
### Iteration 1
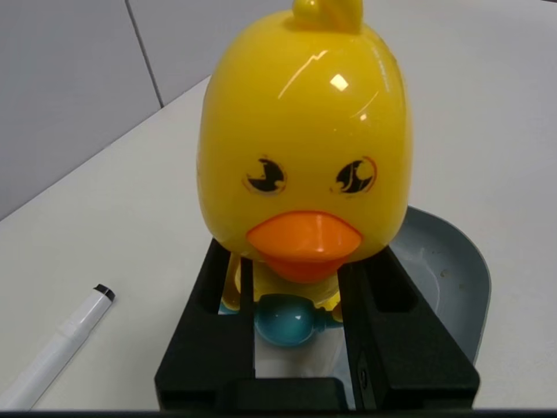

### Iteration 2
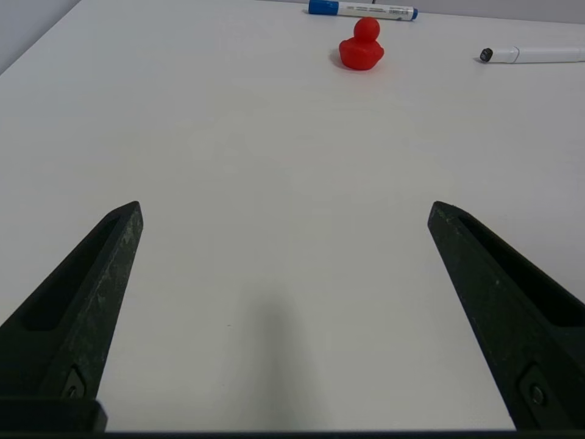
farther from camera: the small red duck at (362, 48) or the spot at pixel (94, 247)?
the small red duck at (362, 48)
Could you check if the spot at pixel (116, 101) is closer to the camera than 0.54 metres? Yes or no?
yes
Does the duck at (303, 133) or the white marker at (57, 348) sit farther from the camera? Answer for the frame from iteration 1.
the white marker
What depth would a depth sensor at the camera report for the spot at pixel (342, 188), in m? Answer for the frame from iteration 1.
0.080 metres
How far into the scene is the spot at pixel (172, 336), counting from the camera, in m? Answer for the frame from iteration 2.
0.183 metres
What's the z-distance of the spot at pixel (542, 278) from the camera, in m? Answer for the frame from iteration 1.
0.237 metres
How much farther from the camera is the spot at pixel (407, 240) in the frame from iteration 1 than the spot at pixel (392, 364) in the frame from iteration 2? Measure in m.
0.059 metres
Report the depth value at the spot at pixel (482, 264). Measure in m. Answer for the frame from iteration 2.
0.099 metres
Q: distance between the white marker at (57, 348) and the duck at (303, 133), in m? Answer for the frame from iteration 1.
0.217 metres
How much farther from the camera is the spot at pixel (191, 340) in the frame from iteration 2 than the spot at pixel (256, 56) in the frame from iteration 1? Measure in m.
0.106 metres
